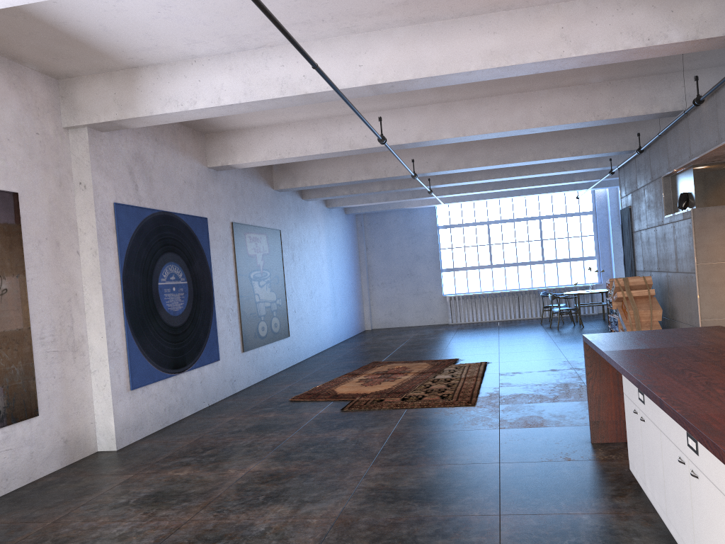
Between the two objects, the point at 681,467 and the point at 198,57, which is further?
the point at 198,57

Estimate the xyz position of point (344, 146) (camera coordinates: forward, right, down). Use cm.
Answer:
(904, -65, -201)

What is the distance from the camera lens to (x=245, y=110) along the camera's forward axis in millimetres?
6530

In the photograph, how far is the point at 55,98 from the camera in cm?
654

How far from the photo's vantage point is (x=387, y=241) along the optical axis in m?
19.3

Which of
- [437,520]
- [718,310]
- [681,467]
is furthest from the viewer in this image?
[718,310]

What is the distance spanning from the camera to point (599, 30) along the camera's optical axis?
18.5ft

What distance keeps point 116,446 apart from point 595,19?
6.40 meters

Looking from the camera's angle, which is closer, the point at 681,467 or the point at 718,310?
the point at 681,467

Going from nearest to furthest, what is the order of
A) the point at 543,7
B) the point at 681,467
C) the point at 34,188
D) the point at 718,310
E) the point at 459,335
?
the point at 681,467, the point at 543,7, the point at 34,188, the point at 718,310, the point at 459,335

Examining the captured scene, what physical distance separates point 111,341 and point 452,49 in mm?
4654

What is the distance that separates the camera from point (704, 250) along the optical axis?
308 inches

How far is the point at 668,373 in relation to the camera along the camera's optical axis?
136 inches

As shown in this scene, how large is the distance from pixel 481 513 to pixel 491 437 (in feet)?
6.16

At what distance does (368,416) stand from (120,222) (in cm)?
361

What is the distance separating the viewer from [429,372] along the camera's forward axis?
998cm

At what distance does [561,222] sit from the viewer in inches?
730

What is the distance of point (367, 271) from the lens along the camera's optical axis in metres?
19.5

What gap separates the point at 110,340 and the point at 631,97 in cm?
714

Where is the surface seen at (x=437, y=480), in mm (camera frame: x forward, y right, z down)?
(4896, 382, 1521)

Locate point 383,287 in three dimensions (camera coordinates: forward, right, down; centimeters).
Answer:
(1941, -18, 7)

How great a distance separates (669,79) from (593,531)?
21.7 ft
